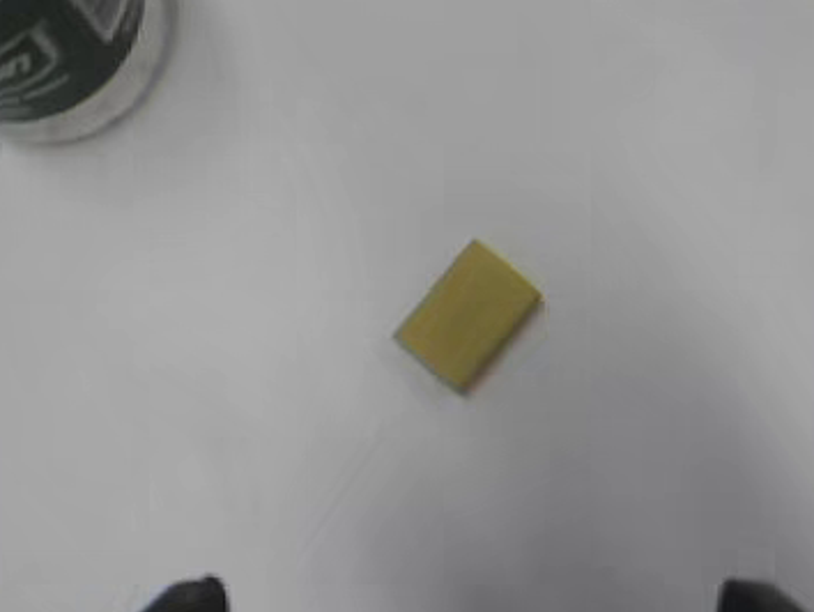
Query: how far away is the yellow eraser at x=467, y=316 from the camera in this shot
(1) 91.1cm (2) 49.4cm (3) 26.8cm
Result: 3
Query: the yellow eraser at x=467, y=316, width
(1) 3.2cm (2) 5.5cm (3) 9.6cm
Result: 1
